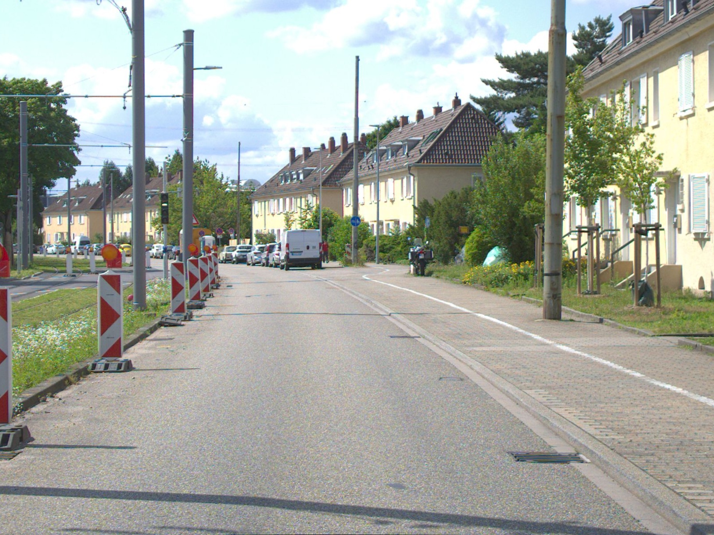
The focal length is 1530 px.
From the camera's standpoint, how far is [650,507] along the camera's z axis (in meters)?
8.77

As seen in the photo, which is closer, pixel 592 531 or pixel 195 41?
pixel 592 531

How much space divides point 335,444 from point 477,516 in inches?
112

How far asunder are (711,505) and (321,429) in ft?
13.2

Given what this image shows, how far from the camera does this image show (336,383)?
15610 mm

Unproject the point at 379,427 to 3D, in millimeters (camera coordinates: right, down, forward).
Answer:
(178, 1264, 12169)

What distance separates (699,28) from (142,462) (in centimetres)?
2820

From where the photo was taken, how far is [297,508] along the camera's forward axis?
839 cm

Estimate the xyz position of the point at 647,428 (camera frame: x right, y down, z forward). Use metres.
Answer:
(2.25, 1.24, 11.90)

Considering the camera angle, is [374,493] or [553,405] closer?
[374,493]

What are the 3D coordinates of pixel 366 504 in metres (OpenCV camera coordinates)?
(0.05, 1.34, 8.68)

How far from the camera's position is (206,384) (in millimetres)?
15624

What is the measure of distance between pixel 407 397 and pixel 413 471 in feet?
15.3

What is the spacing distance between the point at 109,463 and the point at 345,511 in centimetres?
234

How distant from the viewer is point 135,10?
1306 inches

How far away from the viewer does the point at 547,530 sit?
805 centimetres

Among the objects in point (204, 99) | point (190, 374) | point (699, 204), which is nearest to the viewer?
point (190, 374)

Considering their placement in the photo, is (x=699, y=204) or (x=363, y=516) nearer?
(x=363, y=516)

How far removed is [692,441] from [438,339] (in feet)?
37.8

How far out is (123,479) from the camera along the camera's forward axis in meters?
9.59

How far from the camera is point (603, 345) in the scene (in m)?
21.0

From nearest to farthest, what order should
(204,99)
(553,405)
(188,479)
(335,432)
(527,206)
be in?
(188,479) < (335,432) < (553,405) < (527,206) < (204,99)

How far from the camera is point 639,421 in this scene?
12347 millimetres
